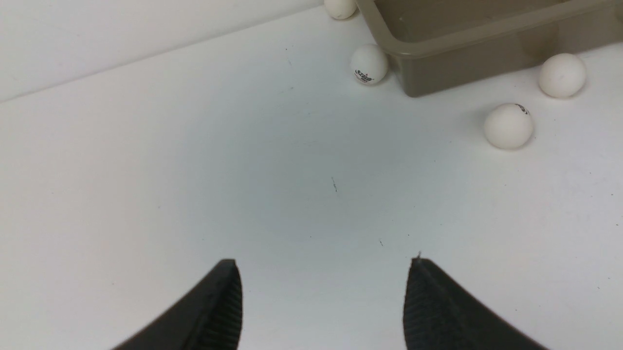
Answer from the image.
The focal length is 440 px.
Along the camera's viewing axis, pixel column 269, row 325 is 34 centimeters out.
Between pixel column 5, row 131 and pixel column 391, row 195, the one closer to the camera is pixel column 391, row 195.
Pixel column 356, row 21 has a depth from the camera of 53 centimeters.
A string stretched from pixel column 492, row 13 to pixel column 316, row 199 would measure 30 centimeters.
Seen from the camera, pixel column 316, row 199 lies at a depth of 40 centimeters.
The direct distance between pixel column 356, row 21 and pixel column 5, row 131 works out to 43 centimeters.
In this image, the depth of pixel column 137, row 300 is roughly 37 centimeters.
